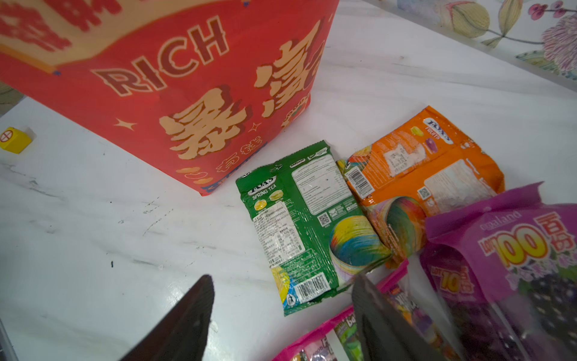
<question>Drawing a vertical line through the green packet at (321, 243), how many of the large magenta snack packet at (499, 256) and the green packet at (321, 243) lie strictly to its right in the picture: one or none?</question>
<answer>One</answer>
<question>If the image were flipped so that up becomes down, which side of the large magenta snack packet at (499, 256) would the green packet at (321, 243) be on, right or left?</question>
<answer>Left</answer>
